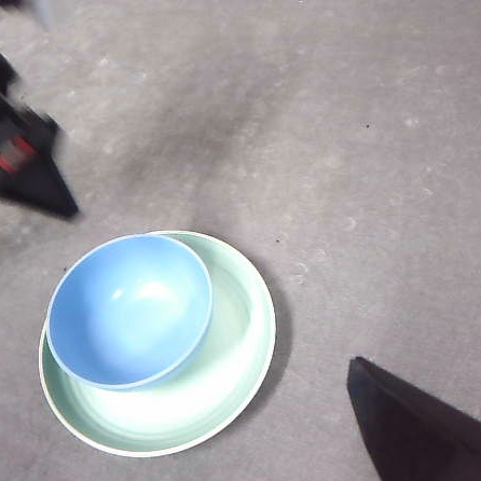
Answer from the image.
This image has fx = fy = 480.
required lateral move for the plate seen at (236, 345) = Right.
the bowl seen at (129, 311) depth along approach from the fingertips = 289 mm.
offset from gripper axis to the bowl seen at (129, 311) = 36 mm to the left, then 133 mm down.
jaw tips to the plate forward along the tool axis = 242 mm.
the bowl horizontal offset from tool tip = 36 mm to the left.
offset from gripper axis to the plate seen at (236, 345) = 55 mm to the right, then 140 mm down.
